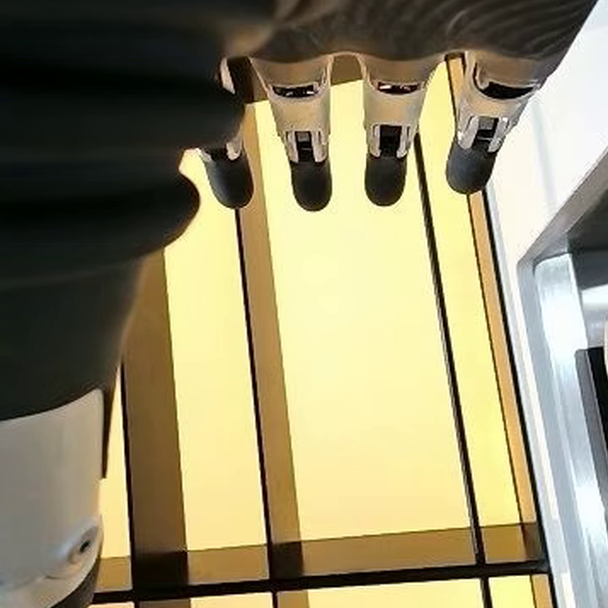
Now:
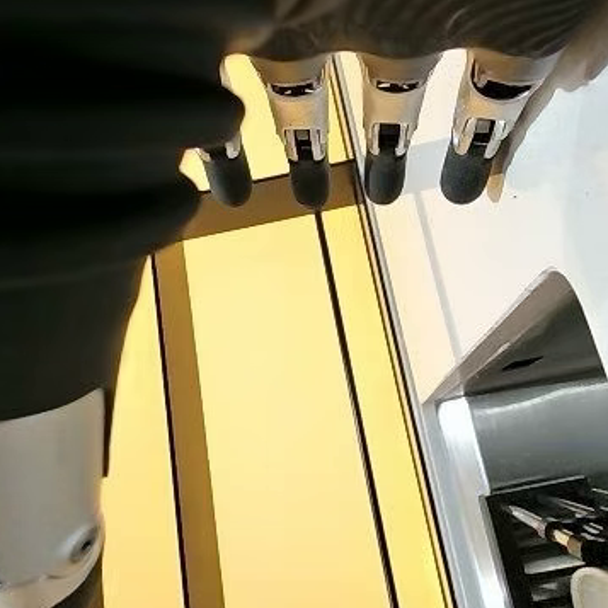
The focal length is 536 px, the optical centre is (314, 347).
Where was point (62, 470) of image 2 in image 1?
on the gripper
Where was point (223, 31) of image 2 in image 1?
on the gripper
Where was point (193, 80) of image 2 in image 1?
on the gripper
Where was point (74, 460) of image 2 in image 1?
on the gripper
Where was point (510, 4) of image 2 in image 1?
on the gripper
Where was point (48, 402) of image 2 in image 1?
on the gripper
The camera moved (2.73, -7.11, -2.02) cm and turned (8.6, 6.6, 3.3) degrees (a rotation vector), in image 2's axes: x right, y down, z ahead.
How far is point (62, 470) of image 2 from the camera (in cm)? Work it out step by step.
Match in image 1: it moves with the camera, so can't triangulate
Estimated depth ≈ 7.0 cm
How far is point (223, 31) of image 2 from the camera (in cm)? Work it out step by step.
Match in image 1: it moves with the camera, so can't triangulate
Estimated depth ≈ 5.9 cm
